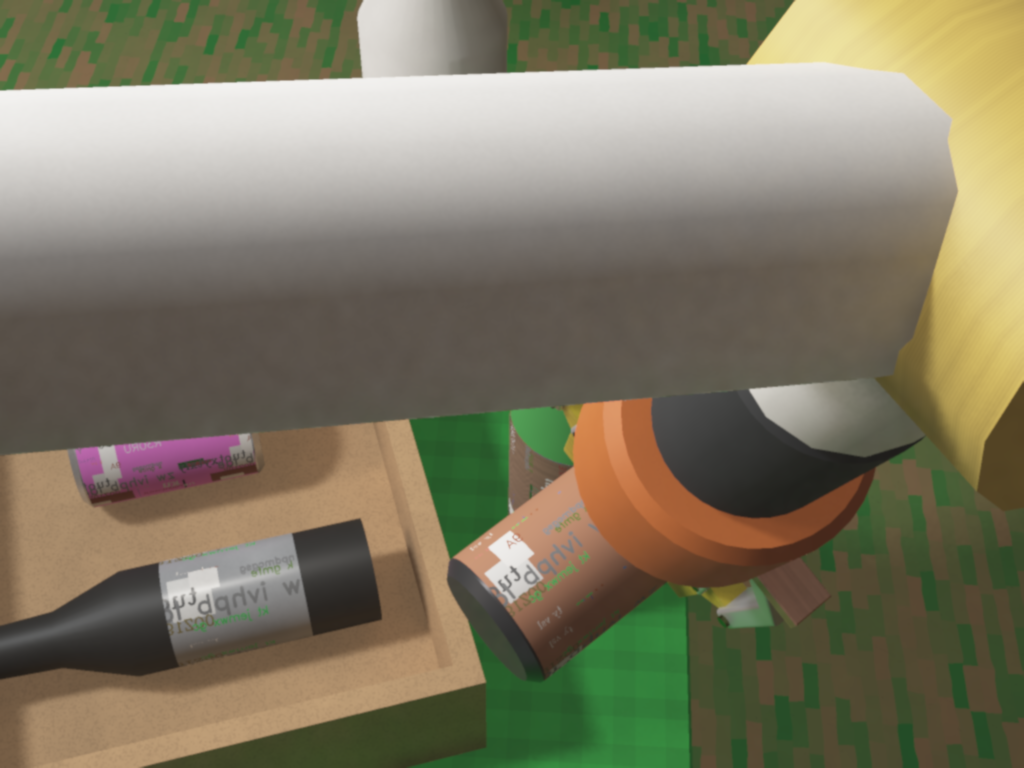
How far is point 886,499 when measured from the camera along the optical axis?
178.9 centimetres

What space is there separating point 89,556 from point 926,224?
0.725 m

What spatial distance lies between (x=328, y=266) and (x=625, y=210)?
0.138ft

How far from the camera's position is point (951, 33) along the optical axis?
215 mm

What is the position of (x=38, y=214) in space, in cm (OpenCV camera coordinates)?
(-6.1, -2.2, 17.8)

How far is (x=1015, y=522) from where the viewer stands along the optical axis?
1.768m

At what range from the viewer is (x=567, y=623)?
0.468 m

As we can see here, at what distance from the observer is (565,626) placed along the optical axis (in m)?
0.467

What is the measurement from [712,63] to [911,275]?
88.56 inches

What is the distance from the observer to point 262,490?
0.877 metres

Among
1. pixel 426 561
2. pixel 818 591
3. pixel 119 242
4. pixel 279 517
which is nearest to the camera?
pixel 119 242

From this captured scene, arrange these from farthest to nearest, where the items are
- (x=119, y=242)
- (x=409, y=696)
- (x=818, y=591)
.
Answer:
(x=409, y=696), (x=818, y=591), (x=119, y=242)

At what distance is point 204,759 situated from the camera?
2.272 ft

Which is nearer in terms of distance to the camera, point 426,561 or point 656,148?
point 656,148

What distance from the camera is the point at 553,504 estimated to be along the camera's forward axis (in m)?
0.481

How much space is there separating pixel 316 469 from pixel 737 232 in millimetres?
711

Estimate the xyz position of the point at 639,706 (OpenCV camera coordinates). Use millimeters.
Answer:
(72, 182, 787)

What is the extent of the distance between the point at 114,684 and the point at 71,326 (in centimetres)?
65.6

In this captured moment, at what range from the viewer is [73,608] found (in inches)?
30.02

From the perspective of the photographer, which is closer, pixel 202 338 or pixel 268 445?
pixel 202 338

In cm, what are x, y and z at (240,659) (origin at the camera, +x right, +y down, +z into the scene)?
(-15.6, 15.8, 80.0)

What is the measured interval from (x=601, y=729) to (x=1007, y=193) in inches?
24.35
